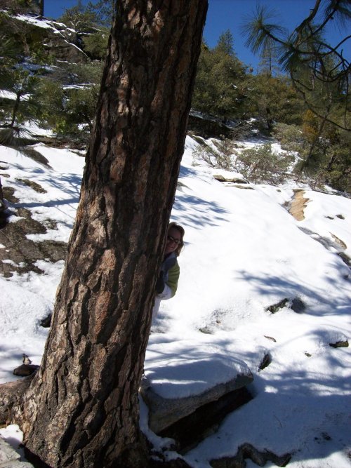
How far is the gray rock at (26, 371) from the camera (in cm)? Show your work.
Edges: (13, 370), (37, 370)
Actual size ≈ 14.8 cm
Apparent size = 37 − 13 = 24 px
Focal length ≈ 340 px
Depth = focal length × actual size / apparent size = 340 × 14.8 / 24 = 209.7 cm
